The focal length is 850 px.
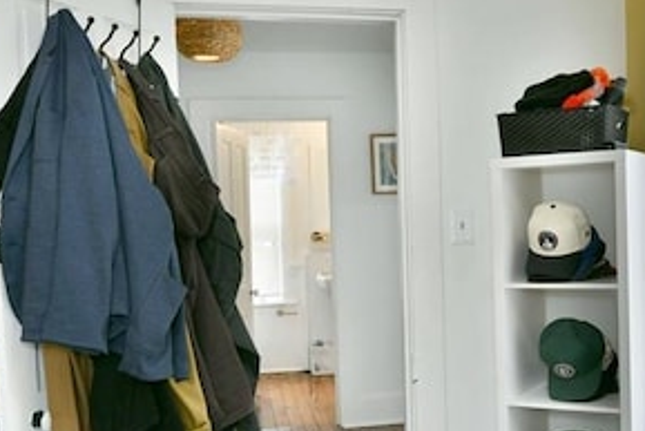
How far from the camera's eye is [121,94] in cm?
236

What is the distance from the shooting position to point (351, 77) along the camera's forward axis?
5468 mm

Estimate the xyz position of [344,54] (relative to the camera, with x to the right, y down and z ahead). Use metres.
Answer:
(0.15, -1.01, 5.47)

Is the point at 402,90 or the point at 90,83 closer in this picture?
the point at 90,83

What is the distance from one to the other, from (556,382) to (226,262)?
3.38 ft

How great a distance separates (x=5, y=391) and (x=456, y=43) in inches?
68.5

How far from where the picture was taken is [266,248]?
713 cm

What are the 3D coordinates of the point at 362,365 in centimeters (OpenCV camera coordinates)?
(26, 97, 541)

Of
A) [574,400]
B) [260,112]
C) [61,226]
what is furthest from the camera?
[260,112]

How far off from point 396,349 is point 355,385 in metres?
0.35

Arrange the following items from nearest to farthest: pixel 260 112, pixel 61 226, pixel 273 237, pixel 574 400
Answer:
pixel 61 226 < pixel 574 400 < pixel 260 112 < pixel 273 237

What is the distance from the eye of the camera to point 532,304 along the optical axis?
8.84 ft

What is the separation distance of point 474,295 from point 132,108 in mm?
1252

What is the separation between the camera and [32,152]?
2046 mm

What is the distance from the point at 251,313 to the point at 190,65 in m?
2.25

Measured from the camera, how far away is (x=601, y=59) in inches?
114

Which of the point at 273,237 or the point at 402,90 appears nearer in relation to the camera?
the point at 402,90

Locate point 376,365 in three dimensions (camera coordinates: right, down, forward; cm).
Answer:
(35, 97, 542)

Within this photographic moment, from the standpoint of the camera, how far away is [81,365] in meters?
2.14

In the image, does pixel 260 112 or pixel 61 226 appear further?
pixel 260 112

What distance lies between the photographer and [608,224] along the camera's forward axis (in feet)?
9.04

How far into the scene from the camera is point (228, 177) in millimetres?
6329

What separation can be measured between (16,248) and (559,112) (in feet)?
4.87
